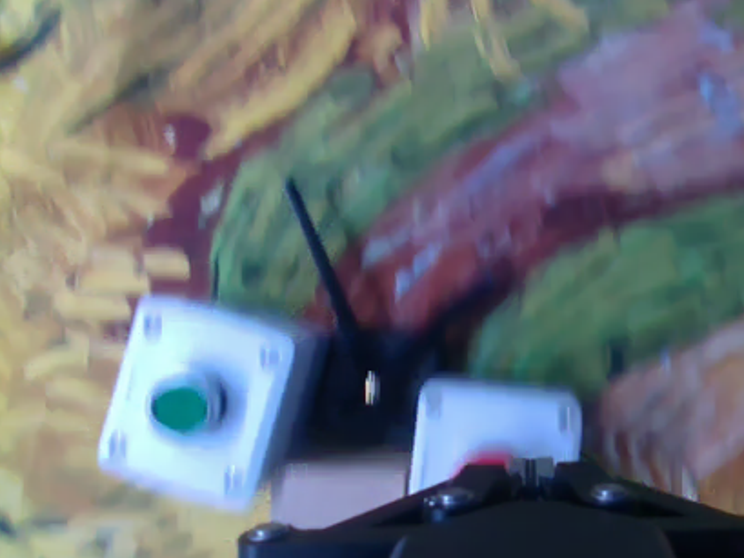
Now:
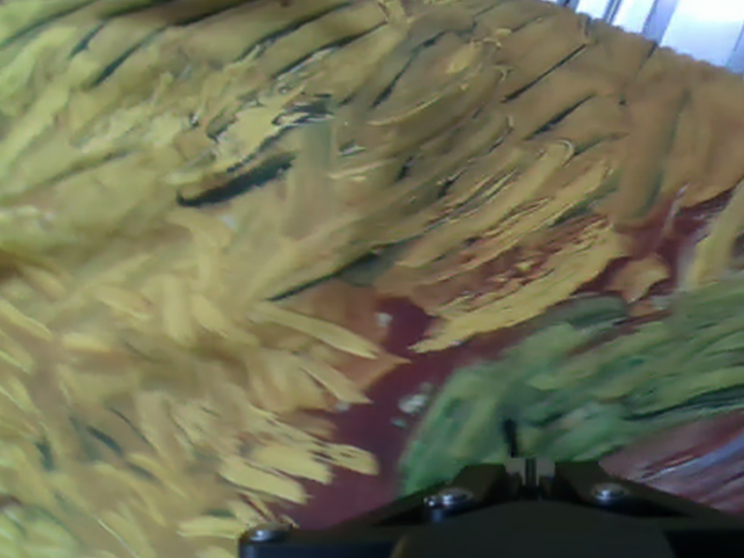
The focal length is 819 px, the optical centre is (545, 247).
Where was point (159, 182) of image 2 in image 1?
out of view
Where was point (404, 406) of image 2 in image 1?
[205, 208]
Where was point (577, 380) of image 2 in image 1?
[349, 145]
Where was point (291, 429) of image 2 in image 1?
[110, 252]
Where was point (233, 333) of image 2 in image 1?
[41, 175]
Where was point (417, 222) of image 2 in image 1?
[179, 41]
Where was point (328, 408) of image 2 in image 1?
[137, 228]
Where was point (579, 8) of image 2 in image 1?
out of view
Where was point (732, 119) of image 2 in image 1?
out of view
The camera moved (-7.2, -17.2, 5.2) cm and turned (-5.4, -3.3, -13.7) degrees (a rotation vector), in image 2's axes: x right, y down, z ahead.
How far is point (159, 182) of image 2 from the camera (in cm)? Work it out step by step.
In image 1: out of view, so can't triangulate
Depth ≈ 37.7 cm
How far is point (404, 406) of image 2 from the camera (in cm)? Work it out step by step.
In image 1: (205, 208)
Lens distortion: small
Corrected for the turn = (205, 208) rotated by (5.4, 3.3, 13.7) degrees = (282, 59)
Parallax in y = 59 - 406 = -347 px
Pixels from centre = 59 - 247 = -188 px
Depth = (focal length * move down - pixels from centre * move ahead) / parallax = (819 * (-17.2) - (-188) * 5.2) / (-347) = (-14086.8 - (-977.6)) / (-347) = -13109.2 / (-347) = 37.8 cm
